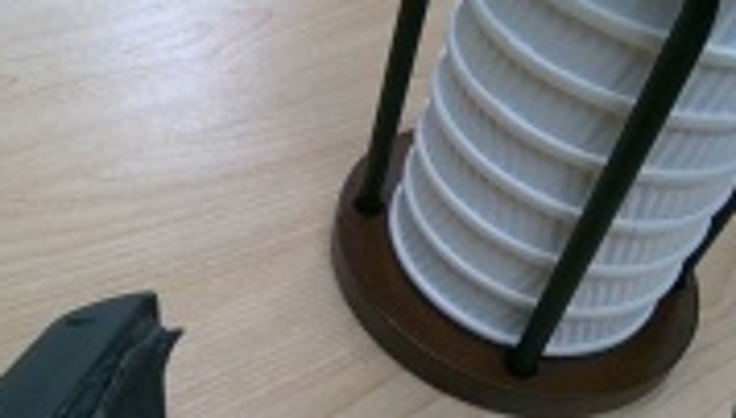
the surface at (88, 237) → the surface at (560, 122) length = 0.129 m
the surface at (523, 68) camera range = 0.188 m
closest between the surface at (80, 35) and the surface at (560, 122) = the surface at (560, 122)
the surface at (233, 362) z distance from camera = 0.222 m
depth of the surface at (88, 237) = 0.242 m
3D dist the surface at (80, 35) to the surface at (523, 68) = 0.178 m
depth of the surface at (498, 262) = 0.215 m
